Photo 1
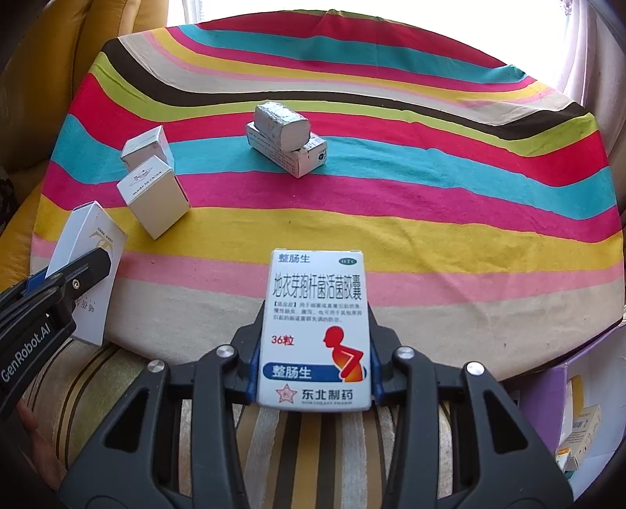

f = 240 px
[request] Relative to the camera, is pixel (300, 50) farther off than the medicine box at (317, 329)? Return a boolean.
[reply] True
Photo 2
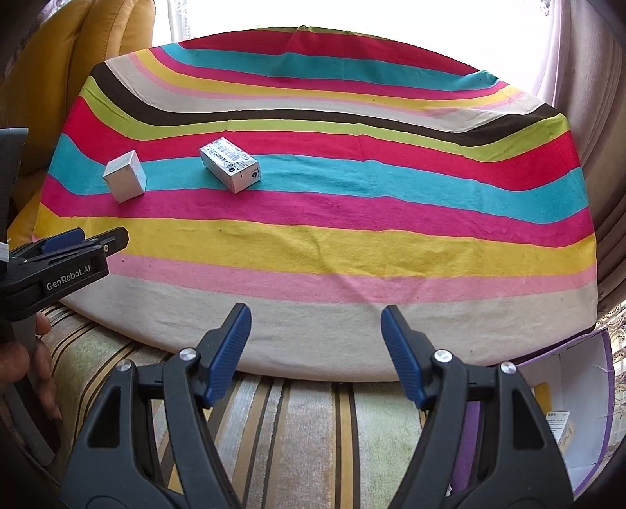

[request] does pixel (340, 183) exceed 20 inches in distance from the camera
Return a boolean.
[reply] False
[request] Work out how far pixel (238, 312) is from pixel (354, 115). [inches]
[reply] 14.2
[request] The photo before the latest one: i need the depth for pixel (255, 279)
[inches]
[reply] 5.5
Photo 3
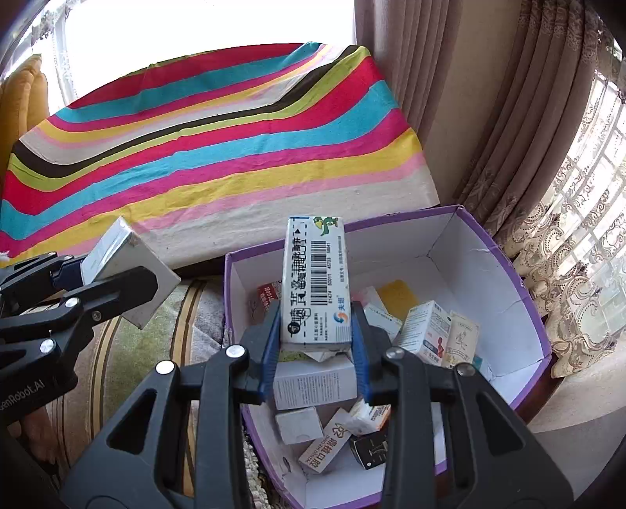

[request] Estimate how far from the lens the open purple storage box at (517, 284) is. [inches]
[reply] 8.4
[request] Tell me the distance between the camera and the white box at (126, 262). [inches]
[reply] 3.3
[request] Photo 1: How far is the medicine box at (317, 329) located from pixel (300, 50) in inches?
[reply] 21.2
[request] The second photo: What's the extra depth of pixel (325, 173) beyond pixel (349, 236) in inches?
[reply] 1.9
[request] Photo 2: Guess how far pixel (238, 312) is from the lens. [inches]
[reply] 4.0
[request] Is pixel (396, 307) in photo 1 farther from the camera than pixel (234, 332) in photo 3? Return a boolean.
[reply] False
